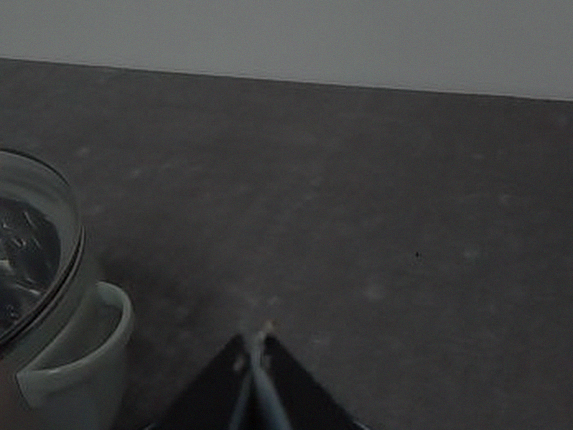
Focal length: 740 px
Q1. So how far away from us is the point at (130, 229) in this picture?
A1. ~63.8 cm

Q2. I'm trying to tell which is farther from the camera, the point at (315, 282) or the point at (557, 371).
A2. the point at (315, 282)

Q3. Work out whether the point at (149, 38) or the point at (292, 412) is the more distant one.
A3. the point at (149, 38)

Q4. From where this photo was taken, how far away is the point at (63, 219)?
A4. ~42.4 cm

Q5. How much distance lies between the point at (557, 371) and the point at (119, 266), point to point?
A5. ~33.4 cm

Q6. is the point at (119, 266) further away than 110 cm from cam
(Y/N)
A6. N

